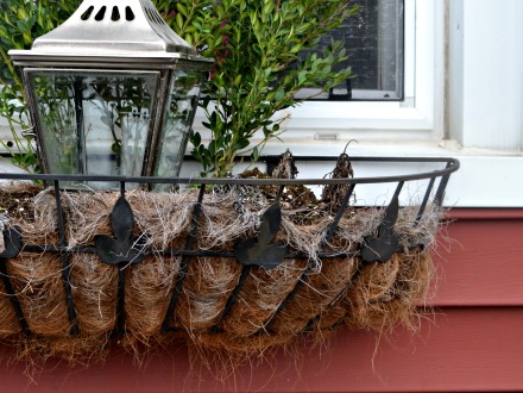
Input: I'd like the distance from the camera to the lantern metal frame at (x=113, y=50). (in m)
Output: 1.468 m.
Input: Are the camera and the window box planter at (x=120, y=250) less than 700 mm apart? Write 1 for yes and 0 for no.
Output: 0
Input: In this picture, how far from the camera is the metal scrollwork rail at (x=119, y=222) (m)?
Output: 1.416 m.
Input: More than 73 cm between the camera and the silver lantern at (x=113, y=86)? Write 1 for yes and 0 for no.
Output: 1
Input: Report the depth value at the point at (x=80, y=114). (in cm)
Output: 151.7 cm.
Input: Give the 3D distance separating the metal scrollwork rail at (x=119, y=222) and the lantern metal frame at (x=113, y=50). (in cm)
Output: 19.1 cm.
